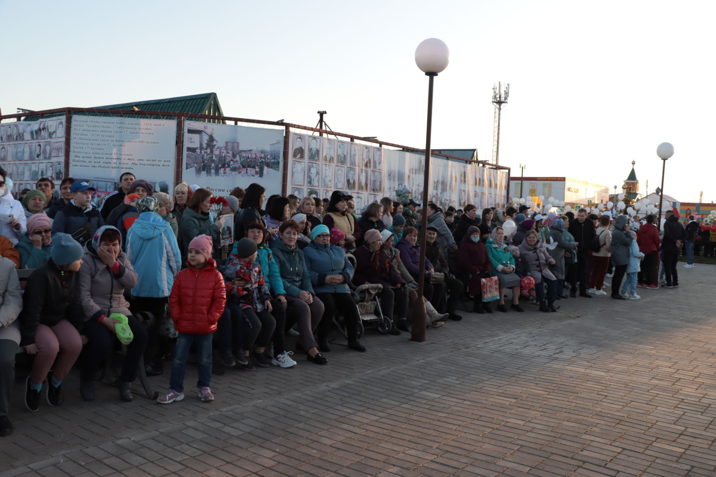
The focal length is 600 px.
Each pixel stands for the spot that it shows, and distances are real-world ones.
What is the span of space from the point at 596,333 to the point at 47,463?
848 cm

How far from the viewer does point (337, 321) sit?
8.48 meters

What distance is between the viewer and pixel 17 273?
5.61m

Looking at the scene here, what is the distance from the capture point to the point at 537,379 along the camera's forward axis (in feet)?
22.6

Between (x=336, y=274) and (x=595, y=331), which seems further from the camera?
(x=595, y=331)

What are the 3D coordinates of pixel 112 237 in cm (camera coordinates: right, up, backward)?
(-232, 1, -569)

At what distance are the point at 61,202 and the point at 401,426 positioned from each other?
6137mm

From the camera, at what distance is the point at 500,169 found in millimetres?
22594

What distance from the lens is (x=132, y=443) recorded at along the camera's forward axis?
178 inches

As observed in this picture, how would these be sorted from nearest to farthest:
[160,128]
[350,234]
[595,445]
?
[595,445] < [350,234] < [160,128]

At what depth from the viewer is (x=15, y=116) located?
14258 millimetres

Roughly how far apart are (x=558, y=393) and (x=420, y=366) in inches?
65.8

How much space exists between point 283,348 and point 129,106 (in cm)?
1796

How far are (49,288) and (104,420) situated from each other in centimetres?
122

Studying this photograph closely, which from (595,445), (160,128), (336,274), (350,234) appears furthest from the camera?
(160,128)

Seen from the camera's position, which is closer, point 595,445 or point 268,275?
point 595,445

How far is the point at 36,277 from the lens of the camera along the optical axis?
5129 millimetres

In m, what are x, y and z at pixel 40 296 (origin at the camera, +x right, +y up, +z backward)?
(-2.70, -0.49, -5.10)

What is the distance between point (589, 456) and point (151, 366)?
441 centimetres

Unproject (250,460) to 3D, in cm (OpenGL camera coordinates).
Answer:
(-78, -160, -432)

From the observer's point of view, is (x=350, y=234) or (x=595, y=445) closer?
(x=595, y=445)

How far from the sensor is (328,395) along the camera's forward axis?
600 centimetres

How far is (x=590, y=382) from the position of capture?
6.82 m
